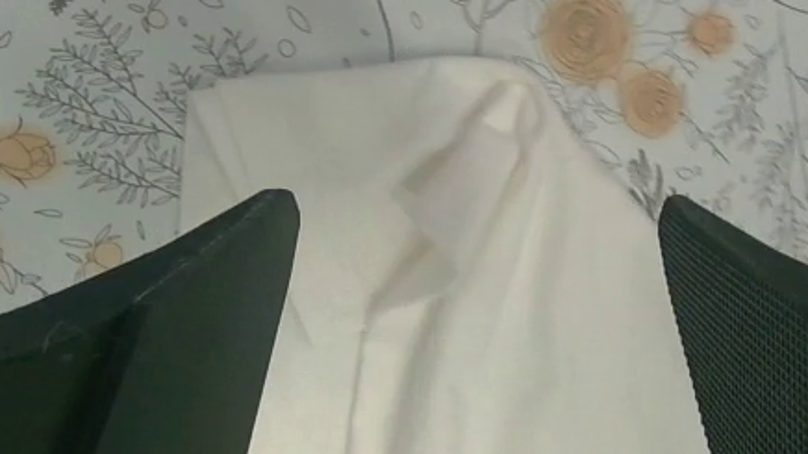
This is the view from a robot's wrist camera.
Q: How far is the cloth at <479, 399> from the end effector fingertips? (Unit: cm)
A: 17.5
